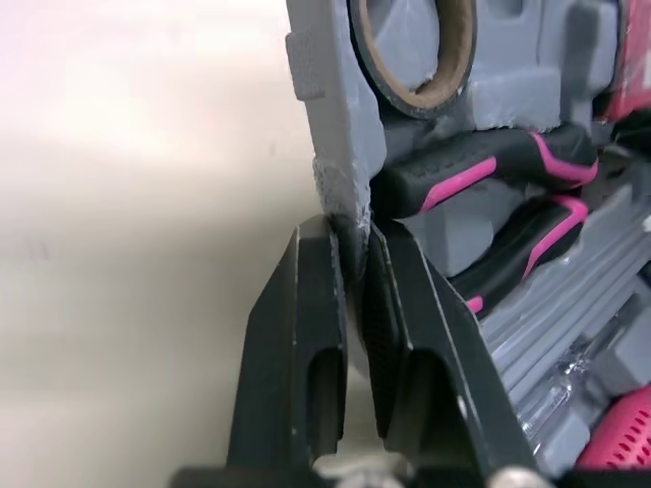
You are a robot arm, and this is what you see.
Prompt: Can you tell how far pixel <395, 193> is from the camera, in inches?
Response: 3.3 inches

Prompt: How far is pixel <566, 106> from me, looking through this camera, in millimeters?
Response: 136 millimeters

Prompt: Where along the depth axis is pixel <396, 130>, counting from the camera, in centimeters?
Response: 9.2 centimeters

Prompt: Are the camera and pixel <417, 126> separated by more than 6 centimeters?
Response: yes

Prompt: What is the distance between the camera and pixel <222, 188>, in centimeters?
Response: 17.3 centimeters

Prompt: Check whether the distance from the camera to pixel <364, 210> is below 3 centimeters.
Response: no

